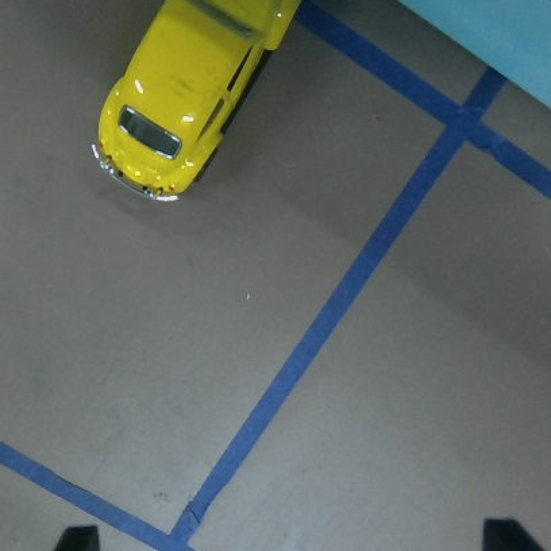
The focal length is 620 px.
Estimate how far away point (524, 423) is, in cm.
29.9
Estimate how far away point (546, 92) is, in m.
0.255
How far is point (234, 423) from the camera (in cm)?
29.7
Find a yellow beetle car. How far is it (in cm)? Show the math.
Pixel: (203, 51)
Endpoints: (142, 41), (242, 101)
Size in the image = √((242 − 142)² + (101 − 41)²) = 117 px
Real size ≈ 4.5 cm
Depth = focal length × real size ÷ size in the image = 620 × 4.5 ÷ 117 = 23.8 cm
